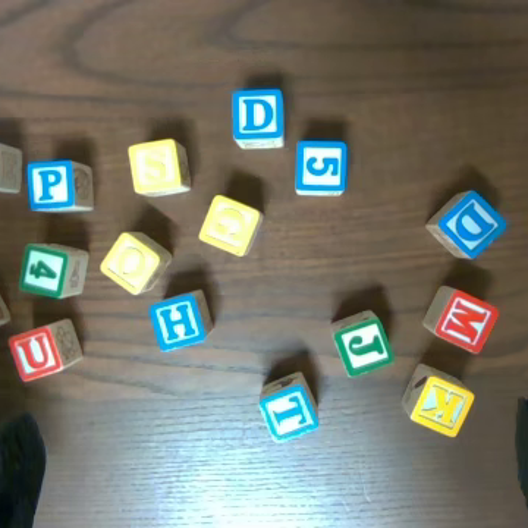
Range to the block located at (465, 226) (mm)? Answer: 282 millimeters
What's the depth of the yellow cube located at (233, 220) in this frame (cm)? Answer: 29 centimeters
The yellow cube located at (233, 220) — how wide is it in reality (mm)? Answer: 31 millimeters
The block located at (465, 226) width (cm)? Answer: 3 centimeters
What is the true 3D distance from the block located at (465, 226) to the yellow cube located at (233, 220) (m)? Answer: 0.14 meters
